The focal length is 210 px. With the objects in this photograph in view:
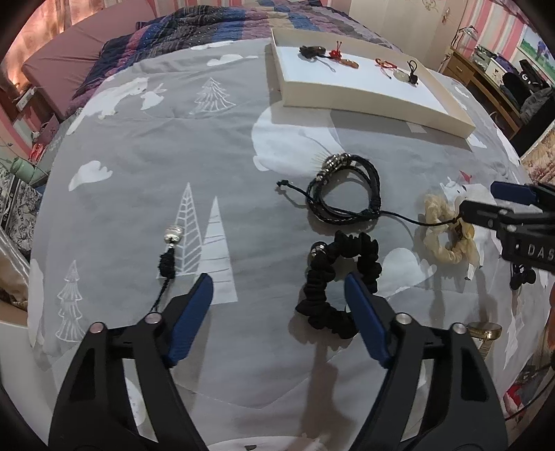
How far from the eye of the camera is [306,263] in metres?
0.150

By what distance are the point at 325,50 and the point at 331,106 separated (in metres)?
0.195

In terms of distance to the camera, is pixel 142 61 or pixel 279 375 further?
pixel 142 61

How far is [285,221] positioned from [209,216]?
2.29 inches

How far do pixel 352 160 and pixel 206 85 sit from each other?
0.692 ft

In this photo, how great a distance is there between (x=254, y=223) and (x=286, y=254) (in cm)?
3.3

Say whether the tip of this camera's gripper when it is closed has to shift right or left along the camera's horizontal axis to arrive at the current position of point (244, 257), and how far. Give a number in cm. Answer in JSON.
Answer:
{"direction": "left", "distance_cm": 2.3}

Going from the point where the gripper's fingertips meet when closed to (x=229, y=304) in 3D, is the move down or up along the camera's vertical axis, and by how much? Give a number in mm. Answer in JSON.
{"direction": "down", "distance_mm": 21}

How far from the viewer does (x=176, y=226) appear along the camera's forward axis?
0.504ft

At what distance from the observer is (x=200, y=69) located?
0.251m

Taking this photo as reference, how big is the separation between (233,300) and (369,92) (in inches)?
9.57

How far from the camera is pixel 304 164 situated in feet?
0.603

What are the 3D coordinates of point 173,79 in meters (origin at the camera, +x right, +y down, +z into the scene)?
(-0.155, -0.212, 0.242)

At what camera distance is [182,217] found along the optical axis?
157mm

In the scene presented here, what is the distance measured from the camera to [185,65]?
10.18 inches

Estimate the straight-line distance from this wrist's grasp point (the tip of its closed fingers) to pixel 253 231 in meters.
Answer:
0.041

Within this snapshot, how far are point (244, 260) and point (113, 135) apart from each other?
0.227 meters

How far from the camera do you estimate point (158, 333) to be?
2.36 inches

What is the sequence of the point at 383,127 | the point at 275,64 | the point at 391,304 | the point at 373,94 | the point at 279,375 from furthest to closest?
the point at 275,64 → the point at 383,127 → the point at 373,94 → the point at 391,304 → the point at 279,375

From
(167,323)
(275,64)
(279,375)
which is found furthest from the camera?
(275,64)

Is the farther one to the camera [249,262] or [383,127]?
[383,127]

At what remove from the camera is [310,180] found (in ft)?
0.583

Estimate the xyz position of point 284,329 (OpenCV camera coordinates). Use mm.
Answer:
(5, 72, 130)

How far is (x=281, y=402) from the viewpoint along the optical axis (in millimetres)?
107

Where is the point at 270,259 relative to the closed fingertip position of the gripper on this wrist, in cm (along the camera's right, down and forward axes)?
(-0.5, -0.8, 1.8)

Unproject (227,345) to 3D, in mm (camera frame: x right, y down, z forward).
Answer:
(-33, 82, 123)

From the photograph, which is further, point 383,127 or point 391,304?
point 383,127
